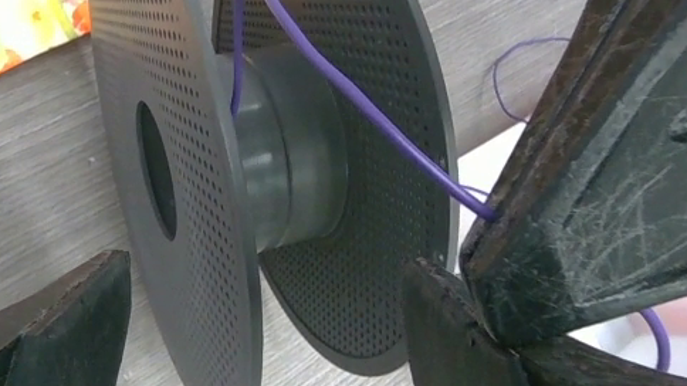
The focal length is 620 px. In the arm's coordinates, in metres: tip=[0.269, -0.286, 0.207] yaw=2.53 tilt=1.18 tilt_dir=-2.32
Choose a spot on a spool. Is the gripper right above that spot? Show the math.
Spool: at (276, 189)
Going straight down, the gripper lands at: (246, 278)
Error right in the picture: about 0.022 m
Error up in the picture: about 0.039 m
Picture right, in the arm's axes = (cos(yaw), sin(yaw)) = (cos(2.53), sin(2.53)) = (-0.819, 0.574)
Picture up, in the arm's axes = (-sin(yaw), cos(yaw)) = (-0.574, -0.819)
Move = error right * picture right + error up * picture up = 0.022 * (-0.819, 0.574) + 0.039 * (-0.574, -0.819) = (-0.040, -0.019) m
Target = tip + move = (0.269, -0.286) + (-0.040, -0.019) = (0.229, -0.305) m
Distance to move = sqrt((-0.040)^2 + (-0.019)^2) = 0.044 m
Lined up (within 0.02 m)? 0.044 >= 0.02, so no
